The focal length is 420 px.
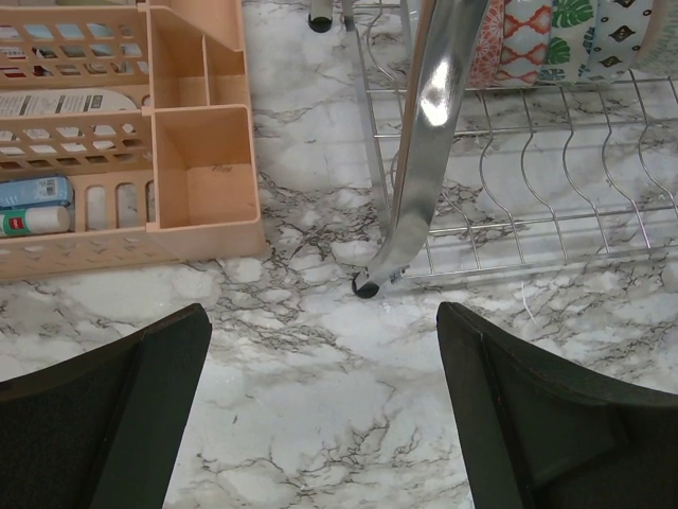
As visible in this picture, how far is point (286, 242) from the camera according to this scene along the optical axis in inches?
13.83

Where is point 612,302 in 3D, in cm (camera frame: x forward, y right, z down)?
(37.7, 24.8, 3.9)

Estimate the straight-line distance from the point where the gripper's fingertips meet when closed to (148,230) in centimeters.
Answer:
15.4

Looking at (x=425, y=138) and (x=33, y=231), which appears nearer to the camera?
(x=425, y=138)

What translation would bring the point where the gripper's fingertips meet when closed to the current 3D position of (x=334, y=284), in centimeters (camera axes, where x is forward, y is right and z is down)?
(20.0, 0.0, 0.2)

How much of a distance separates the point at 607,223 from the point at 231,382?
371mm

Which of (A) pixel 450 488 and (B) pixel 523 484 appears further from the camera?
(A) pixel 450 488

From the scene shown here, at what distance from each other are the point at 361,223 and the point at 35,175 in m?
0.26

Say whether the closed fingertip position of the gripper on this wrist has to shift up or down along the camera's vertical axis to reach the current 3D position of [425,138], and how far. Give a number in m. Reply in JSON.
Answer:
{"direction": "up", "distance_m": 0.066}

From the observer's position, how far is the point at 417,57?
0.14m

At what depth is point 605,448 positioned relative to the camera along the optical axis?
5.7cm

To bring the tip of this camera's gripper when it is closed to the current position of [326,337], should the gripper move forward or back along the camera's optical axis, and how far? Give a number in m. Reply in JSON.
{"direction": "forward", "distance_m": 0.190}

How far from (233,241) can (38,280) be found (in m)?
0.16

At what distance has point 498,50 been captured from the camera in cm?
28.5

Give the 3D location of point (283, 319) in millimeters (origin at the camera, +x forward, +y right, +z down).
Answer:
(338, -48, 48)

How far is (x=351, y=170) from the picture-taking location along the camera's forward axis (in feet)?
1.22

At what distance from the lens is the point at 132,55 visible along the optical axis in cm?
32.9

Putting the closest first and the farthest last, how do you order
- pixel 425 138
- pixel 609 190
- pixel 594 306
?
pixel 425 138, pixel 594 306, pixel 609 190

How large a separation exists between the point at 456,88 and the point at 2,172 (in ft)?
1.13

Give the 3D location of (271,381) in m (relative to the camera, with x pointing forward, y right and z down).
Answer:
(0.326, -0.056, 0.095)

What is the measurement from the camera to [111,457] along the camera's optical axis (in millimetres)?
85

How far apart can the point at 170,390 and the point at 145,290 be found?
24.1cm

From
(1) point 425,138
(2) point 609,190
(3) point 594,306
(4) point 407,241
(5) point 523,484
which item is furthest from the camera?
(2) point 609,190

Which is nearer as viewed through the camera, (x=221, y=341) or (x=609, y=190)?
(x=221, y=341)

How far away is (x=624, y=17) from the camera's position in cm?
29.1

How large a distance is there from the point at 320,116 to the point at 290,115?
0.089ft

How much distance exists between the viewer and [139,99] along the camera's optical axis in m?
0.36
